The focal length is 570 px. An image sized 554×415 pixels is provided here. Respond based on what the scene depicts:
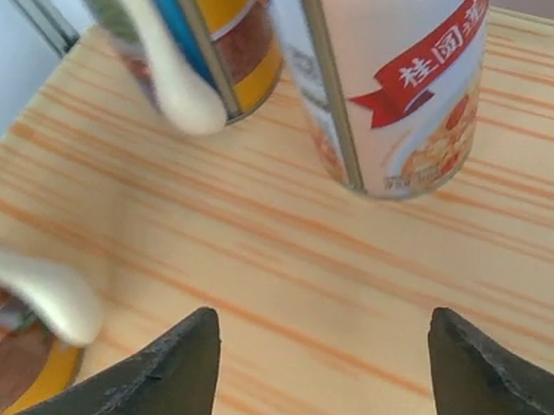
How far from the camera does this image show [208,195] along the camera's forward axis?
0.238 meters

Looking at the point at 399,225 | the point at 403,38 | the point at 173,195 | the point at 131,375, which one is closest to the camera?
the point at 131,375

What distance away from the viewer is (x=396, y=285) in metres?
0.200

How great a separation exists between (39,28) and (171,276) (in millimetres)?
679

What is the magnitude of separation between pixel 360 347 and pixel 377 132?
0.073m

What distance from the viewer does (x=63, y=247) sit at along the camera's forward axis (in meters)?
0.239

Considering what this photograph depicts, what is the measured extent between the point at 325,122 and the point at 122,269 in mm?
102

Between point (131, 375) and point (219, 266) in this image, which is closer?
point (131, 375)

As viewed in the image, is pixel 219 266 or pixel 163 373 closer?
pixel 163 373

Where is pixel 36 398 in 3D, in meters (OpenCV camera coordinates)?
(-0.082, 0.065, 0.195)

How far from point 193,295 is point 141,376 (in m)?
0.120

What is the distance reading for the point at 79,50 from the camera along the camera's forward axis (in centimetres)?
28.5

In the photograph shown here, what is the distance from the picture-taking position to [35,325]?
0.184 metres

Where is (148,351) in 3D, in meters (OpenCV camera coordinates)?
(-0.025, 0.028, 0.110)

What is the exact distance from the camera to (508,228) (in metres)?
0.200

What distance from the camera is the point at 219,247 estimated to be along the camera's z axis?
225mm

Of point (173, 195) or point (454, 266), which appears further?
point (173, 195)

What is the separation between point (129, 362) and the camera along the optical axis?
0.105 m

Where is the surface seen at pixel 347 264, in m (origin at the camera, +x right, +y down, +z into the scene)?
(0.026, 0.021, 0.209)

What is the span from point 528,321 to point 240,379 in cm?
10.1

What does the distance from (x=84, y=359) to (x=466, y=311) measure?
0.462ft

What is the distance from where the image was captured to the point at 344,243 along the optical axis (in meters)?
0.214

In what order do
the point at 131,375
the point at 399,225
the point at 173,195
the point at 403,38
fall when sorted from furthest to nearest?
1. the point at 173,195
2. the point at 399,225
3. the point at 403,38
4. the point at 131,375
